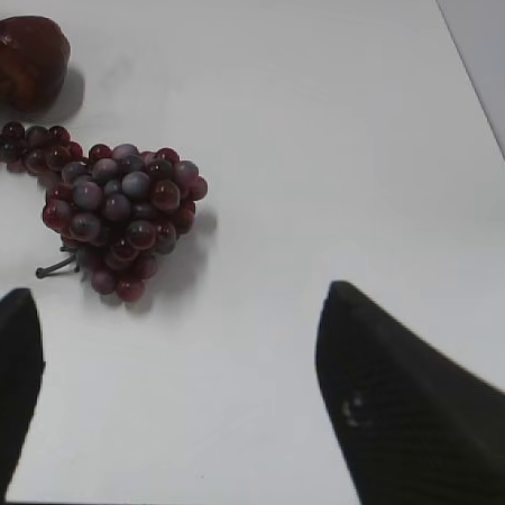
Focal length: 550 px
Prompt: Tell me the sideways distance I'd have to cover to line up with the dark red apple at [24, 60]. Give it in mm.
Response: Left by 116 millimeters

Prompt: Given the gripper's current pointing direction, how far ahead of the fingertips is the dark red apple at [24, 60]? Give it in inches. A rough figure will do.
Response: Approx. 13 inches

